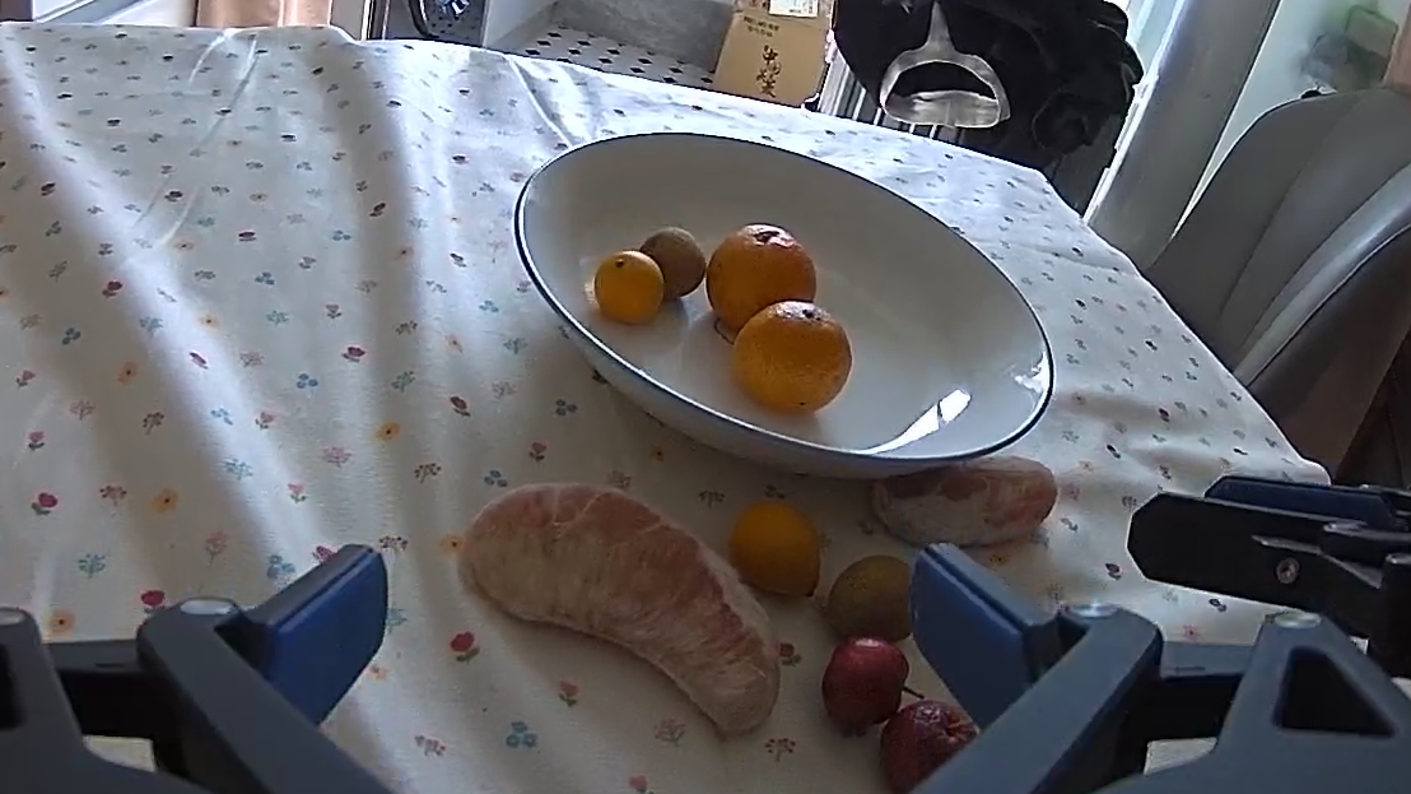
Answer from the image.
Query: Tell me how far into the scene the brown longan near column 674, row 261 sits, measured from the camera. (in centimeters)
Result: ~35.1 cm
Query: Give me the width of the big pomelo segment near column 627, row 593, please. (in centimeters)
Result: ~3.6 cm
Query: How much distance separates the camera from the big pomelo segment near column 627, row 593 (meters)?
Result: ~0.235 m
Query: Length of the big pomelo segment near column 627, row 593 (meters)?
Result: ~0.089 m
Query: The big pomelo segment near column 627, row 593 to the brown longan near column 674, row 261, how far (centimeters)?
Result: ~14.9 cm
